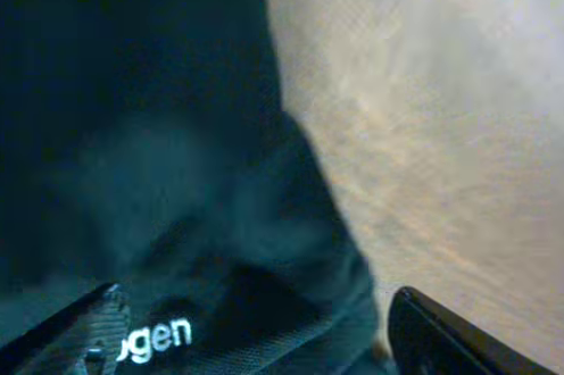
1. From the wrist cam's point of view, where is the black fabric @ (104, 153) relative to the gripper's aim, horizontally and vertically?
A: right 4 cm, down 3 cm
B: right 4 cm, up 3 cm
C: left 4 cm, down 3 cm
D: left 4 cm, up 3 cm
D: left 4 cm, up 3 cm
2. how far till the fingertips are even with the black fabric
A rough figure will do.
3 cm
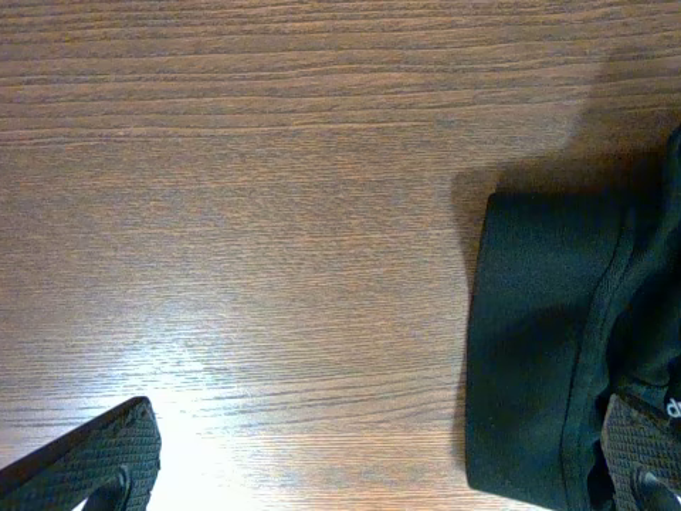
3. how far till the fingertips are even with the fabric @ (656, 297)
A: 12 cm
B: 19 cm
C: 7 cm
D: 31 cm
A: 12 cm
